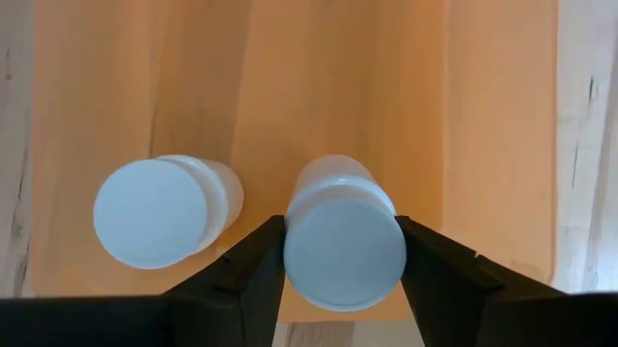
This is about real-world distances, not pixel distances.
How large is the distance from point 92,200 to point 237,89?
97 mm

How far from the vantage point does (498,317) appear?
55 millimetres

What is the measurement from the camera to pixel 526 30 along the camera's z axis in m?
0.188

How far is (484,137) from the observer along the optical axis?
18.4 centimetres

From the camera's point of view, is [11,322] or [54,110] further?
[54,110]

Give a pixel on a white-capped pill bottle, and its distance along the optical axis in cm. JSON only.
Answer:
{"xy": [343, 245], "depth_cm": 8.5}

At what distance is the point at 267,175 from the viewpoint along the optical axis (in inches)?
6.77

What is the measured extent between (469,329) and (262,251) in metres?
0.048

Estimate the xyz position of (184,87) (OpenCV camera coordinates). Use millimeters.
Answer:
(-70, -47, 168)

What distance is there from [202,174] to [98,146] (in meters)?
0.096

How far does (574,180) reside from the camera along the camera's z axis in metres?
0.191

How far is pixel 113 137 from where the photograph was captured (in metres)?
0.165

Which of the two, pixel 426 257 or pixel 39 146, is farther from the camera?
pixel 39 146

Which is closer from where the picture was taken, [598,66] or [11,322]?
[11,322]

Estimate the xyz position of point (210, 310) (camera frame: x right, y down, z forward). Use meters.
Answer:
(-0.015, 0.020, 0.045)

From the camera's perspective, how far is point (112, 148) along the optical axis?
0.165 metres

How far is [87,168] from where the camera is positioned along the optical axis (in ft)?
0.536

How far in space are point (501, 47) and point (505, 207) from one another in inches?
3.79
